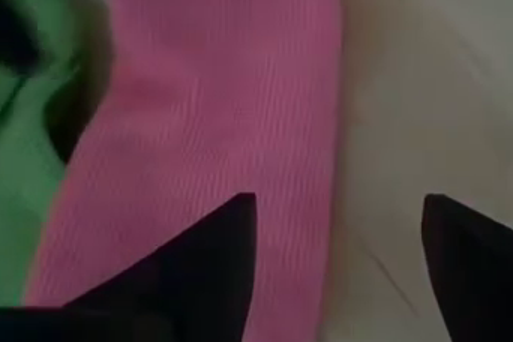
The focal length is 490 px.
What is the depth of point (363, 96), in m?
0.170
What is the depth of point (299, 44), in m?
0.153
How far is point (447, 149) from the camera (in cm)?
16.0
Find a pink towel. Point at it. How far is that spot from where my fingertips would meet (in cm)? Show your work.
Where the fingertips would meet: pixel (350, 221), depth ≈ 11.0 cm
Pink towel: pixel (213, 126), depth ≈ 15.3 cm
Ahead = object depth - fingertip depth = 15.3 - 11.0 = 4.3 cm
Right of the fingertips ≈ -3.9 cm
Down from the fingertips ≈ -2.2 cm
Straight-line distance = sqrt(ahead^2 + right^2 + down^2) = sqrt(4.3^2 + (-3.9)^2 + (-2.2)^2) = 6.2 cm
